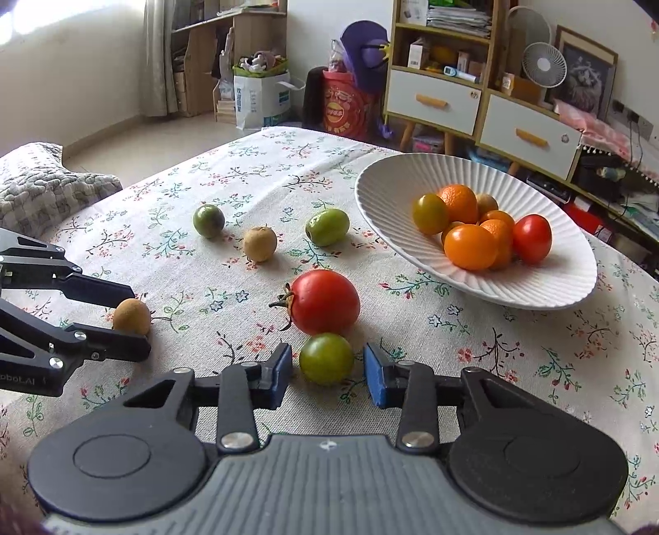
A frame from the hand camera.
Can you tell me whether the spot at (107, 215) or the large red tomato at pixel (325, 301) is closer to the camera?
Answer:
The large red tomato at pixel (325, 301)
What's the depth to the small green tomato at pixel (326, 358)? Answer in mm.
Answer:
143 mm
Which of these two is further from the camera: the white ribbed bowl at pixel (548, 280), the spot at (184, 498)?
Answer:
The white ribbed bowl at pixel (548, 280)
Tell me the distance from the camera to the spot at (288, 87). Answer in mm.
Answer:
1349 mm
How far away from the viewer does the spot at (132, 167) sit? Answer in mm.
Answer:
1199 mm
distance from camera to the spot at (181, 264)? Answer in mm.
Answer:
218 mm
Does the spot at (163, 159) fall at a range of less than 800 mm from the camera?
Answer:
No
Is the spot at (328, 368) out past 200 mm from the camera?
Answer:
No
